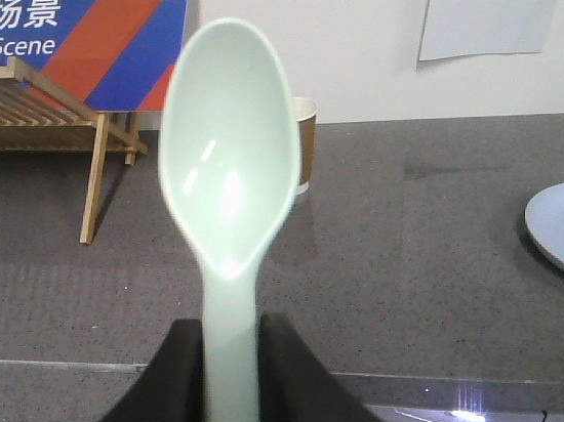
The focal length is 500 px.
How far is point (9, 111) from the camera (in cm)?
71.1
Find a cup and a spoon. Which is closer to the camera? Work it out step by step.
Cup: at (306, 108), depth ≈ 74.5 cm
Spoon: at (229, 138), depth ≈ 13.8 cm
Depths: 13.8 < 74.5
Answer: spoon
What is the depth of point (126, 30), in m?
0.777
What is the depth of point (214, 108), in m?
0.142
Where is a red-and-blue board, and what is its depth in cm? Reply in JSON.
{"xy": [110, 51], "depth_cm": 77.4}
